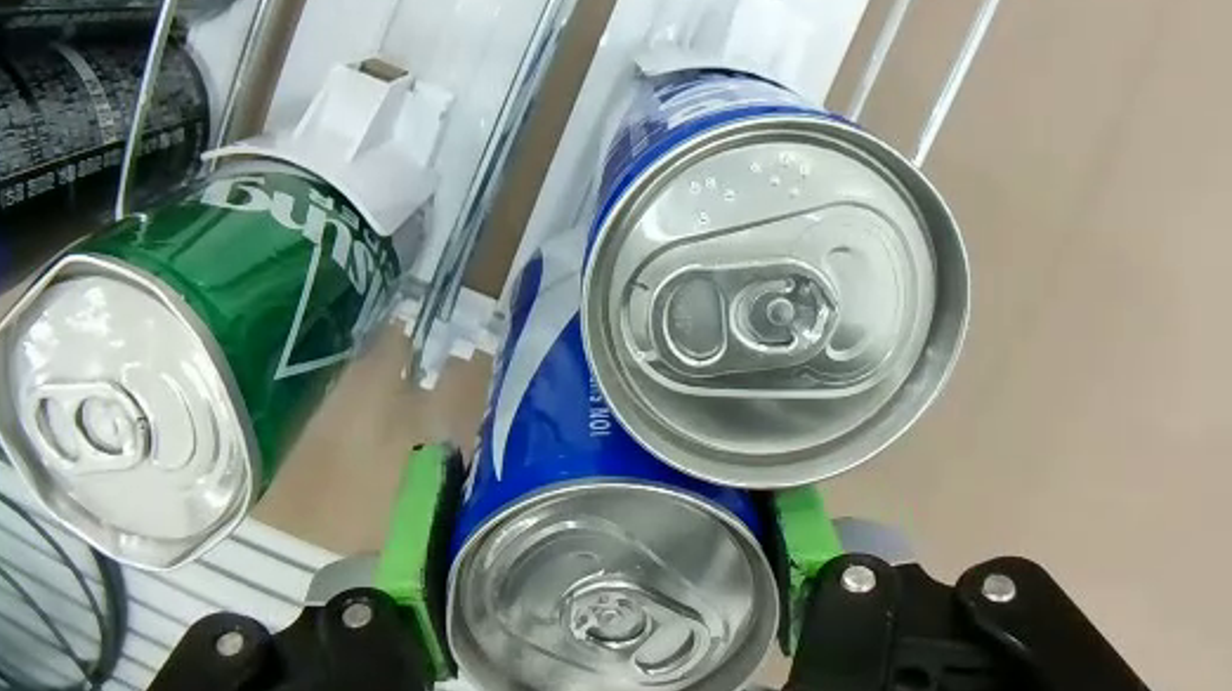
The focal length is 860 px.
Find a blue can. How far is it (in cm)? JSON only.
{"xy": [780, 288], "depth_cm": 10.9}
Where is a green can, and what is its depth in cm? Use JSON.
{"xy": [161, 369], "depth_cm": 10.6}
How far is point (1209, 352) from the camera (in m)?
0.281
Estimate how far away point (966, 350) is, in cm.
27.1
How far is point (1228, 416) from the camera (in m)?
0.290
